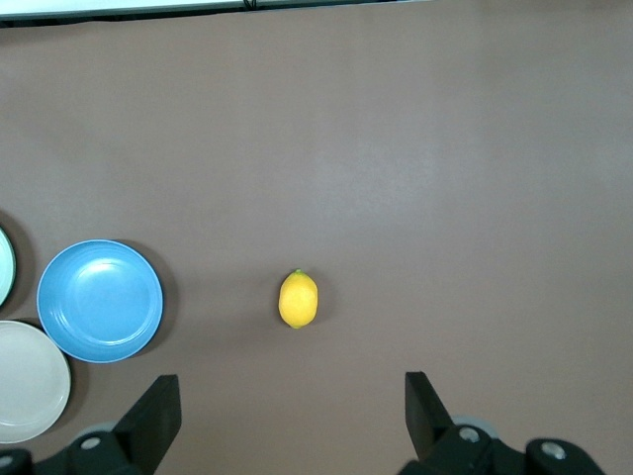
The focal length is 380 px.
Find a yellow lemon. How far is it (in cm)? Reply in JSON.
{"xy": [298, 298], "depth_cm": 57.4}
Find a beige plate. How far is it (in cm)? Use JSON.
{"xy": [29, 382], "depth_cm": 62.3}
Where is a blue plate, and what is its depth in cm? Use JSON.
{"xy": [100, 300], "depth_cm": 62.2}
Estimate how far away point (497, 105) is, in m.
0.621
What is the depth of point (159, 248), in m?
0.627
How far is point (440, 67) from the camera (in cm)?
61.7
